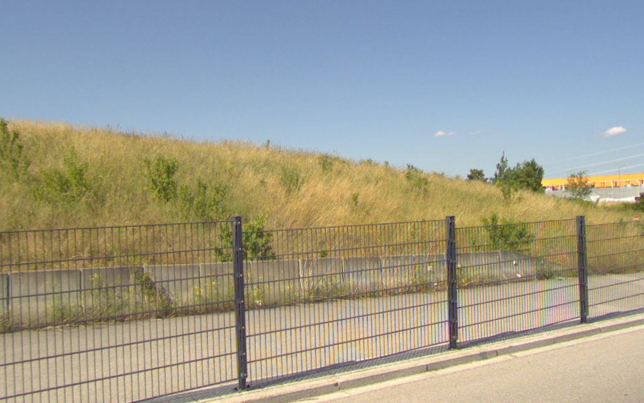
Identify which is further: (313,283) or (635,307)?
(313,283)

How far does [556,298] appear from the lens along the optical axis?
34.4 feet

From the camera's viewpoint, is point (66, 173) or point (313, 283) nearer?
point (313, 283)

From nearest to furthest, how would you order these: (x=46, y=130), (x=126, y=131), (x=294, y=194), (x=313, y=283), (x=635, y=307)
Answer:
(x=635, y=307)
(x=313, y=283)
(x=294, y=194)
(x=46, y=130)
(x=126, y=131)

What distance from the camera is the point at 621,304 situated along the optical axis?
9559 millimetres

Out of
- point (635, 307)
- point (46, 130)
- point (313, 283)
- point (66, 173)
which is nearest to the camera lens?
point (635, 307)

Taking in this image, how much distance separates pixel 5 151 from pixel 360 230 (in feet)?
35.5

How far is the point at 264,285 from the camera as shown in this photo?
385 inches

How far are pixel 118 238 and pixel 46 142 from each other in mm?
9909

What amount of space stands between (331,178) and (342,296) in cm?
1275

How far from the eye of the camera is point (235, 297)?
377 inches

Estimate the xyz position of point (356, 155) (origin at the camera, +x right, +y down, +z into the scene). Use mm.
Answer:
(2116, -2756, 35752)

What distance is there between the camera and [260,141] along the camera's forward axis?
29157 mm

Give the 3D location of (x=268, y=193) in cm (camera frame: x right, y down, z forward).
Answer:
(-181, -25, 1884)

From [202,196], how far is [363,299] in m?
6.58

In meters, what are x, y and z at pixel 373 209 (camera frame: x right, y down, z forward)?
(1.68, 0.24, 18.92)

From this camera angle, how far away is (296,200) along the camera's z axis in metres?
18.1

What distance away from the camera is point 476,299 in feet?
35.2

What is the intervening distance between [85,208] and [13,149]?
445 centimetres

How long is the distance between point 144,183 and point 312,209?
18.2 feet

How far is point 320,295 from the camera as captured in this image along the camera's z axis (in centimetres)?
1061

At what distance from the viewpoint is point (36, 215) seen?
12.4 metres
